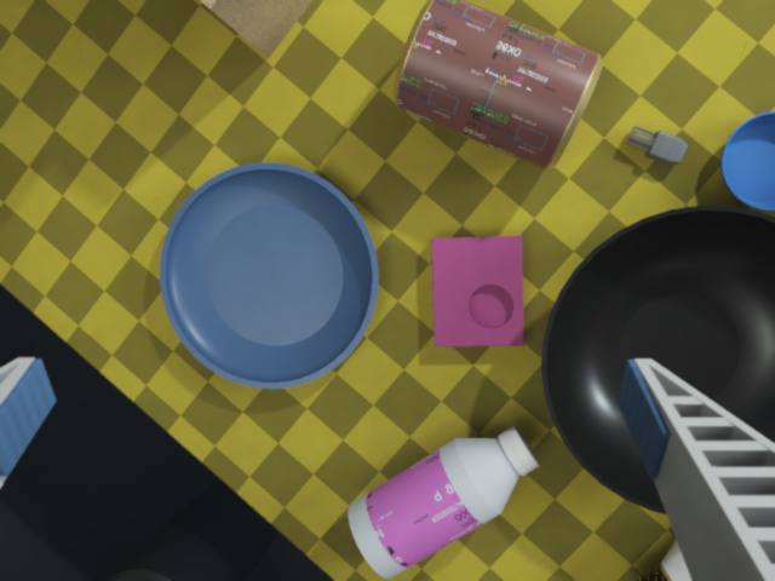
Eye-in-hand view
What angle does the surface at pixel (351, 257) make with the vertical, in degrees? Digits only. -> 67
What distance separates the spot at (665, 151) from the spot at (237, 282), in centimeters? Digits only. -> 30.5
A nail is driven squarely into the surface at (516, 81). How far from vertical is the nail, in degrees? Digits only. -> 4
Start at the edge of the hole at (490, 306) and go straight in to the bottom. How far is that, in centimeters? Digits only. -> 0.6
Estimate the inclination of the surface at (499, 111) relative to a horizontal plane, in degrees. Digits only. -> 35
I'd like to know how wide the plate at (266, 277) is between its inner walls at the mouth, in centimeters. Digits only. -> 15.0
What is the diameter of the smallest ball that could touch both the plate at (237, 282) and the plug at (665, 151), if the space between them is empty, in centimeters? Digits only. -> 17.9
